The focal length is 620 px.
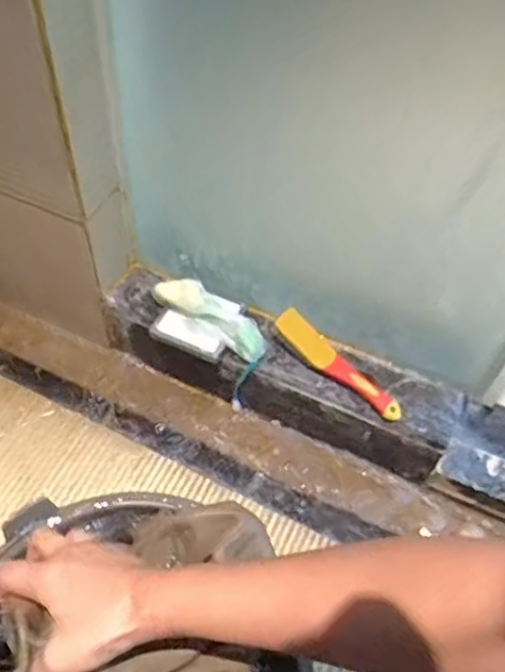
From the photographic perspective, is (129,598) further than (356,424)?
No

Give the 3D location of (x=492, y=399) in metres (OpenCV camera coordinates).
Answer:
(0.289, 0.076, 0.777)

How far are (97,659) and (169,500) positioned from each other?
15.4 centimetres

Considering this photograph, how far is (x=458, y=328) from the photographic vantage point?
625 mm

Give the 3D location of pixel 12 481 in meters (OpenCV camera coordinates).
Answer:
(-0.273, 0.166, 0.699)

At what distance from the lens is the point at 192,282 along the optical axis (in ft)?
2.360

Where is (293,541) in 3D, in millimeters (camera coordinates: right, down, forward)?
(43, 221, 683)

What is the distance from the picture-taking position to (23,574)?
0.424m

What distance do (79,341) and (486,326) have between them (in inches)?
19.66

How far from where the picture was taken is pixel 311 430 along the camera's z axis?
29.54 inches

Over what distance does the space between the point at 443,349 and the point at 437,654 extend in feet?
1.221

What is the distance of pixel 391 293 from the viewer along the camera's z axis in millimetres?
638

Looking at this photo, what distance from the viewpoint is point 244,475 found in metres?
0.737

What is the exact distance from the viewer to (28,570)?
0.423 m

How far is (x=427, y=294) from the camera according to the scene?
24.12 inches

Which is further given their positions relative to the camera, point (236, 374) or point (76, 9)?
point (236, 374)

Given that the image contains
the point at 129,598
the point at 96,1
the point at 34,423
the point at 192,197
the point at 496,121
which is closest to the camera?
the point at 129,598

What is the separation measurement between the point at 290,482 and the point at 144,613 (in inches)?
14.21

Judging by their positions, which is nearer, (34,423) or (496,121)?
(496,121)

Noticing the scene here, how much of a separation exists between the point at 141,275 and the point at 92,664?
46.1cm

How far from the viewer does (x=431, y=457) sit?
2.205ft

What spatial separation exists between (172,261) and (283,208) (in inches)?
6.68

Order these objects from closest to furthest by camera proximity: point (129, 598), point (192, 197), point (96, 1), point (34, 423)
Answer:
1. point (129, 598)
2. point (96, 1)
3. point (192, 197)
4. point (34, 423)
